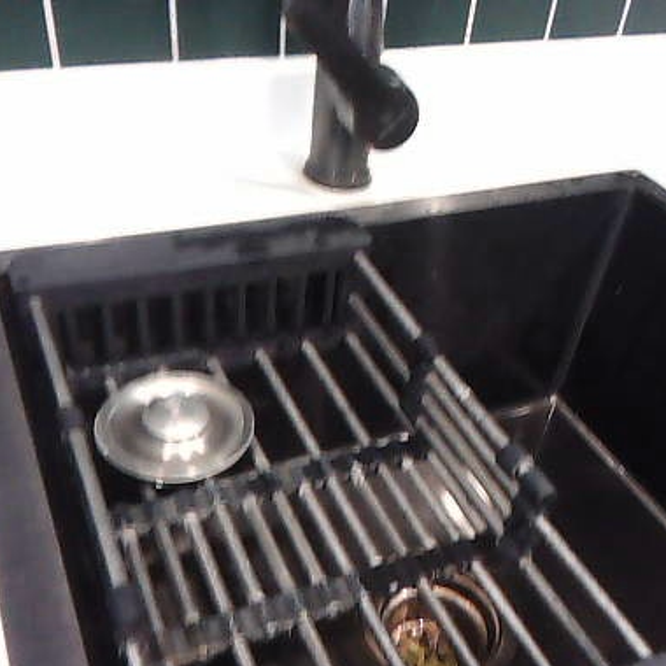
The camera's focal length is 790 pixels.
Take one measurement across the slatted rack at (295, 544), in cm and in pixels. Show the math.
Actual size ~ 19.4 cm
Edges: (101, 562), (513, 446)
Size in pixels = sqrt((513 - 101)**2 + (562 - 446)**2) = 428 px
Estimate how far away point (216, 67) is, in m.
0.551
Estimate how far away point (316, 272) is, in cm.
49.7
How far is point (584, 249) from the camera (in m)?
0.617
